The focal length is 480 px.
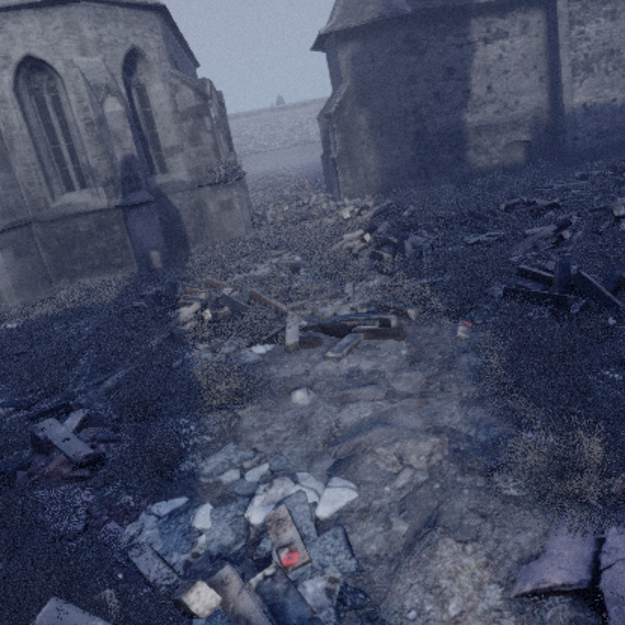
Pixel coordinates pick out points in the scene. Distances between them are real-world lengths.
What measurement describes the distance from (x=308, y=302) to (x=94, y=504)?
4.76 meters

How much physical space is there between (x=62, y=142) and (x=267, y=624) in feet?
44.6

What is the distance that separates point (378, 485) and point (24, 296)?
1200 cm

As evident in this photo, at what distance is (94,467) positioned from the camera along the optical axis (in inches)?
204

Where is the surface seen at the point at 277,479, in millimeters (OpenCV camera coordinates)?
(-307, 1521, 4798)

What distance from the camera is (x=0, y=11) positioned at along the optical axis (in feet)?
38.1

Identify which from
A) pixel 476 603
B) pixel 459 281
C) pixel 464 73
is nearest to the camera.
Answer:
pixel 476 603

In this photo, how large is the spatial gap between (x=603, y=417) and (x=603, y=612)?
67.8 inches

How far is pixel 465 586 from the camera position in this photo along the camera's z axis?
11.0ft

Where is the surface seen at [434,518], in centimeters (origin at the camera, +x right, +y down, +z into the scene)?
(97, 158, 396)

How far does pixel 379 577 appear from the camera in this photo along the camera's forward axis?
12.0 feet

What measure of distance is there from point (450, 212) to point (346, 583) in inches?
433

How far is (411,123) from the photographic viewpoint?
61.8ft

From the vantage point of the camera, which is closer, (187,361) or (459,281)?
(187,361)

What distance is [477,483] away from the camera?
416cm

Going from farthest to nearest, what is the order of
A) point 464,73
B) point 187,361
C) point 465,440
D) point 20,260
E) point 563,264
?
point 464,73 → point 20,260 → point 187,361 → point 563,264 → point 465,440

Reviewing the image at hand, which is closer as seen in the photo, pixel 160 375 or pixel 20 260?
pixel 160 375

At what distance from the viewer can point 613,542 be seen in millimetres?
3207

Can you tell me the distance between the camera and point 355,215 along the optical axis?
1556 centimetres

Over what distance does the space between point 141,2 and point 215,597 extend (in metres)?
14.9

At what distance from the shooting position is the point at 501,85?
18.5 meters

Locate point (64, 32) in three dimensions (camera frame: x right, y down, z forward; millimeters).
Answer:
(-6326, -7220, 12034)

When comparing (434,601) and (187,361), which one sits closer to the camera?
(434,601)
